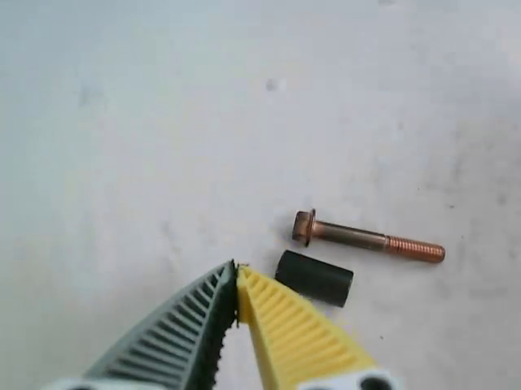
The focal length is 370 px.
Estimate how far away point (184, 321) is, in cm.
9.5
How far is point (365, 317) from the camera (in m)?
0.168
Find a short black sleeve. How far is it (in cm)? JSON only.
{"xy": [315, 279], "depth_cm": 17.1}
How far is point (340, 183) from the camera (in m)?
0.207
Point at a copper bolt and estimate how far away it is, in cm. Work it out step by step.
Position in the image: (368, 239)
Edge pixels: (294, 225), (442, 246)
Size in the image = √((442 - 294)² + (246 - 225)²) = 149 px
Actual size ≈ 7.2 cm
Distance = focal length × actual size / size in the image = 370 × 7.2 / 149 = 17.9 cm
